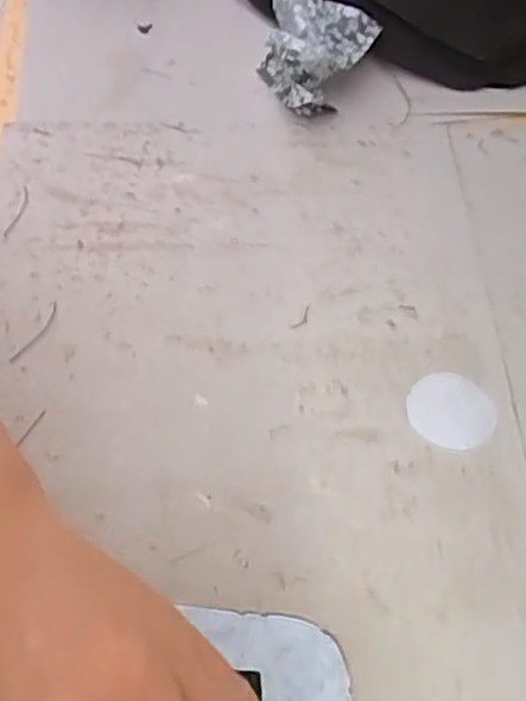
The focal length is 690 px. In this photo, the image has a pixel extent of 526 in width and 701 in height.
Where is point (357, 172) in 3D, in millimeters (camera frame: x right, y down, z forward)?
(56, -105, 410)

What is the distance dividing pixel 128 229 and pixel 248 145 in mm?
96

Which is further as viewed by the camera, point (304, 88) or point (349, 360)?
point (304, 88)

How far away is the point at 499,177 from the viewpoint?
1.308 ft

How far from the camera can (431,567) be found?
279 mm

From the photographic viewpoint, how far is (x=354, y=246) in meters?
0.373

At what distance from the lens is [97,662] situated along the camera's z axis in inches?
7.58

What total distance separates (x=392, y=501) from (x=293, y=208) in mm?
175

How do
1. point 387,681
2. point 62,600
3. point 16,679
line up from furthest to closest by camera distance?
point 387,681
point 62,600
point 16,679

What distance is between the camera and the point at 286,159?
0.408 meters

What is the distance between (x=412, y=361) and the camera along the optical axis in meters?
0.334

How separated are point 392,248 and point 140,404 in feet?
0.514

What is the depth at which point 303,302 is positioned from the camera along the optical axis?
0.349 metres

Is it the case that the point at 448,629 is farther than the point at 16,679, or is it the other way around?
the point at 448,629

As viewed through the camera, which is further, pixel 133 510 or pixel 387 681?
pixel 133 510

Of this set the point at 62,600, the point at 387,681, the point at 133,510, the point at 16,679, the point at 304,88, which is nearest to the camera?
the point at 16,679

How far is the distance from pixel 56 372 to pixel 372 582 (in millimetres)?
167

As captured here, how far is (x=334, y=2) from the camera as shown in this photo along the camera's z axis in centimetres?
44.4

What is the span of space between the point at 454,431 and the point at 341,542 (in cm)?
7.4

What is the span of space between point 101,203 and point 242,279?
0.097 m

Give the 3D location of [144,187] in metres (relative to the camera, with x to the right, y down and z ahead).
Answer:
(-0.069, -0.095, 0.395)

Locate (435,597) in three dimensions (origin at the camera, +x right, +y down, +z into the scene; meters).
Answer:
(0.065, 0.094, 0.273)

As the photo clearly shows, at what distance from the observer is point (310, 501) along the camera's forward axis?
294mm
